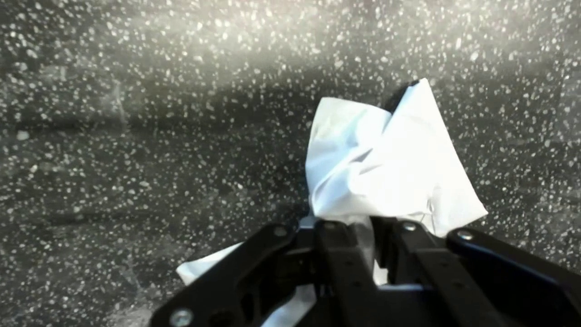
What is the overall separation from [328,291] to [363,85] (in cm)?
10.1

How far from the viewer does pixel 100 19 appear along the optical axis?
144mm

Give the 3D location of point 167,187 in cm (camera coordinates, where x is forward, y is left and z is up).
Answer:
(16.5, 6.2, -1.1)

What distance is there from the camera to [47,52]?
146mm

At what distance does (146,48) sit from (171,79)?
0.053ft

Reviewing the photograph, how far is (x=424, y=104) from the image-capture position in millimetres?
157

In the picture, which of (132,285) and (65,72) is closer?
(65,72)

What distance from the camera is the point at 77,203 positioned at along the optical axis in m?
0.17

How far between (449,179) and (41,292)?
0.22 m

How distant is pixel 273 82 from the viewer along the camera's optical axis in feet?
0.51

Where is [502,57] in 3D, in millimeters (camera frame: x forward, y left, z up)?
(158, -99, 51)

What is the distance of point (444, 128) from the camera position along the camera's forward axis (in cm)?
16.0

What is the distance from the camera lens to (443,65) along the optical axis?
157mm

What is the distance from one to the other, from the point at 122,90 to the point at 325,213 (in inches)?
4.22

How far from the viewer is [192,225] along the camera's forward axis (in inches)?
6.74

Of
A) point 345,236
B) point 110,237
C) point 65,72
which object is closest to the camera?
point 345,236

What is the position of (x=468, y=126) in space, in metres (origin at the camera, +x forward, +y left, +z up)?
(0.165, -0.088, 0.020)

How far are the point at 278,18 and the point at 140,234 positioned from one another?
0.13m

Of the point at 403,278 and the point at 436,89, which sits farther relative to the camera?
the point at 436,89

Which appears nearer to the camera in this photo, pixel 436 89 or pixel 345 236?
pixel 345 236

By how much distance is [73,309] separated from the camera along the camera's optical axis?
180 mm

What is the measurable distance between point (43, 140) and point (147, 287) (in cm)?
8.9

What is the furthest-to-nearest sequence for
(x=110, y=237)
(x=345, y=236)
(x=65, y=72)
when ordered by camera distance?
(x=110, y=237), (x=65, y=72), (x=345, y=236)
